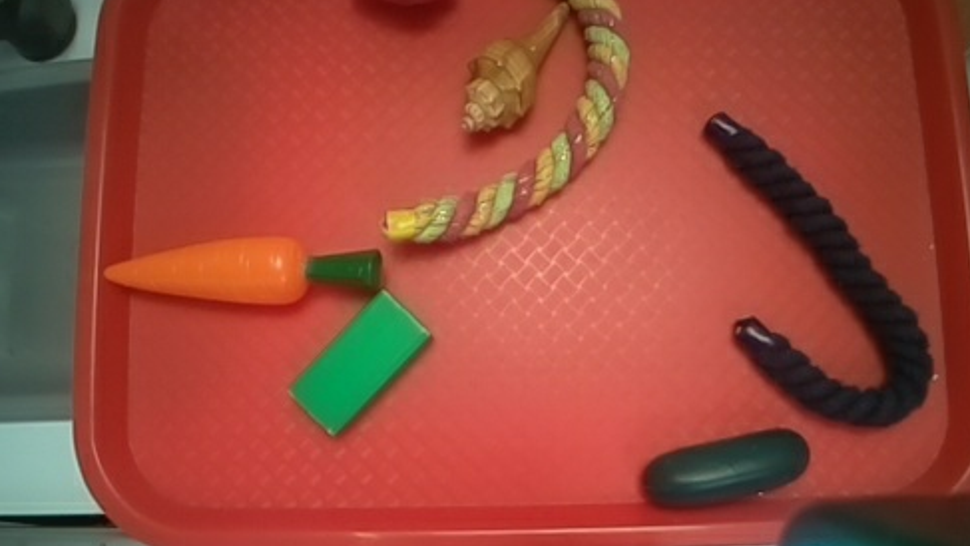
Which side of the toy carrot would you tap to send it toward the middle of the picture, right or left? Left
To reach the toy carrot from the image centre, should the gripper move towards or away from the image's right edge? Away from
